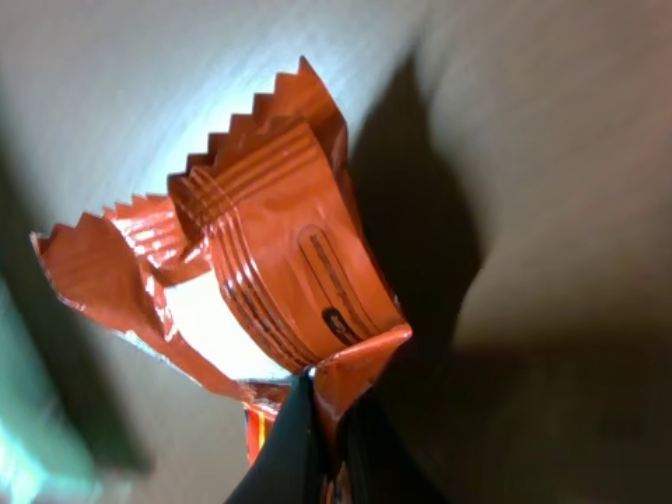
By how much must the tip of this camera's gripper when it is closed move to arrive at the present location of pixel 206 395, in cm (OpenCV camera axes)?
(-3.1, 0.2, 2.0)

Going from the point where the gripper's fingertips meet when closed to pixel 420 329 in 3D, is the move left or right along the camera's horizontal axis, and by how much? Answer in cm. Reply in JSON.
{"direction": "right", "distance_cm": 1.9}

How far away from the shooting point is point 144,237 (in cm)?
7.5

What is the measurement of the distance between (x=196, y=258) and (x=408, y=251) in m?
0.037

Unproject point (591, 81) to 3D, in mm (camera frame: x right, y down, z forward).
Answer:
(36, -24, 65)

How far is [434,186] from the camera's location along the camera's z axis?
77mm

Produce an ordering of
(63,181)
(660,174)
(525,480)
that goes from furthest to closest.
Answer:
(63,181) → (525,480) → (660,174)

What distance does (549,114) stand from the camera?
0.068m

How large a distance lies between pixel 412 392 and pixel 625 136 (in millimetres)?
58

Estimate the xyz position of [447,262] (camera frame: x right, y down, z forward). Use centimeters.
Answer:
(2.0, 0.2, 8.1)

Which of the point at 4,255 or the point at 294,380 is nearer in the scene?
the point at 294,380

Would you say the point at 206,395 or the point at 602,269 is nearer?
the point at 602,269

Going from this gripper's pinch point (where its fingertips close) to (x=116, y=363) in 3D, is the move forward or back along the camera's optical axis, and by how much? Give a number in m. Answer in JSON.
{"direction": "forward", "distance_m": 0.030}

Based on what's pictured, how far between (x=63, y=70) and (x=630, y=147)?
4.36 inches

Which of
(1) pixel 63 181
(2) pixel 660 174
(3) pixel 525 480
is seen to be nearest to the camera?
(2) pixel 660 174

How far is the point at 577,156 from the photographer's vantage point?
0.068 meters

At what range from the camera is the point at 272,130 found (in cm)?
6.7

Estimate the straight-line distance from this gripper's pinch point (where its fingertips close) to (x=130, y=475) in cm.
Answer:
8.4

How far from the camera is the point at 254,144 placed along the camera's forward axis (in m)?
0.067

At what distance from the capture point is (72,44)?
9.5 cm

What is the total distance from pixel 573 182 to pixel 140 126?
0.084m

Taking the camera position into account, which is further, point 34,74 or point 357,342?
point 34,74

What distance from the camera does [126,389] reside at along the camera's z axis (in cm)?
12.7

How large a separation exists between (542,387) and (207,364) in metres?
0.060

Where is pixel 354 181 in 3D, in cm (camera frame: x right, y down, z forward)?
(0.3, -1.3, 8.2)

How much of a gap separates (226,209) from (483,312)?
0.158ft

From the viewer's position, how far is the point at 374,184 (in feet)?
0.266
